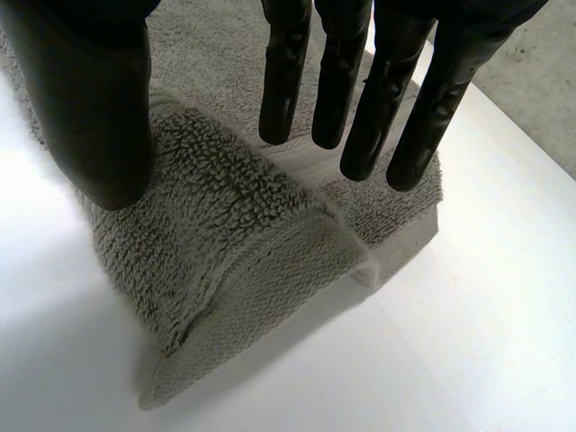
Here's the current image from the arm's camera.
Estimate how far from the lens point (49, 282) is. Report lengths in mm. around 138mm
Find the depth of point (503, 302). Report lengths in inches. around 9.7in
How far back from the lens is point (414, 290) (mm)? around 214mm
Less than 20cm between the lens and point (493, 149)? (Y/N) N
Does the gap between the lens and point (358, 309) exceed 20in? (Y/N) N
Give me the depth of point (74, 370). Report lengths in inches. around 5.0in
